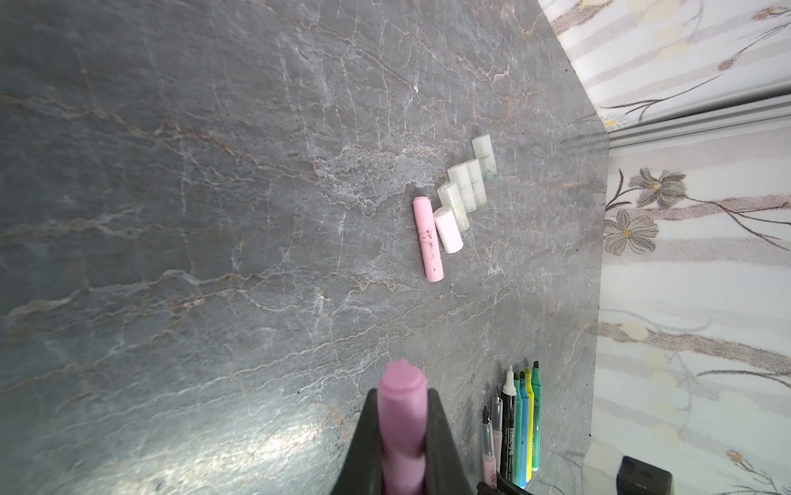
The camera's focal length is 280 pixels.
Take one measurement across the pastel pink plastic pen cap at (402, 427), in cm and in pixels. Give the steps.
Actual size ≈ 1.2 cm
Edges: (379, 427), (426, 427)
Apparent size = 426 - 379 = 47 px
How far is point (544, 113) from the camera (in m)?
0.354
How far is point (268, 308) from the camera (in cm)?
13.3
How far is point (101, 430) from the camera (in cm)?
9.7
